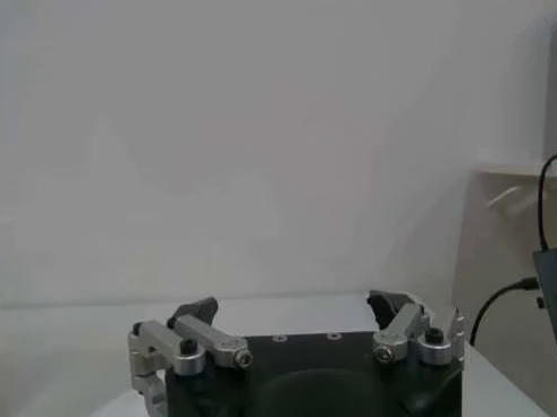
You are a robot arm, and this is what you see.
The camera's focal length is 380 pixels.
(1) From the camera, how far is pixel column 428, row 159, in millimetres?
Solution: 631 mm
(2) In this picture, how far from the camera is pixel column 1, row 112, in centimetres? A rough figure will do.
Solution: 58 cm
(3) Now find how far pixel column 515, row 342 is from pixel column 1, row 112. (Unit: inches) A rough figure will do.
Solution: 36 in
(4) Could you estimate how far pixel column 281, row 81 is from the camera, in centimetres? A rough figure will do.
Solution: 60 cm
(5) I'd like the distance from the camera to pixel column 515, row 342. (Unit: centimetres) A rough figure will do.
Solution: 63 cm
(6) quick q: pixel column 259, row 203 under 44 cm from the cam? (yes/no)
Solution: no
